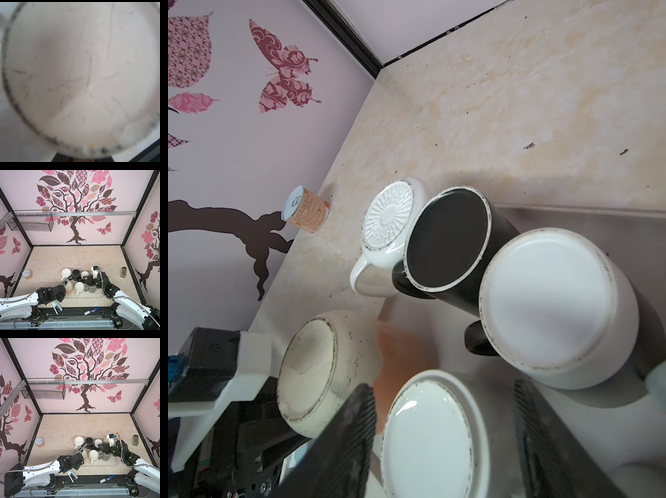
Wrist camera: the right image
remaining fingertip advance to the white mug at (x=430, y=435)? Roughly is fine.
approximately 0.04 meters

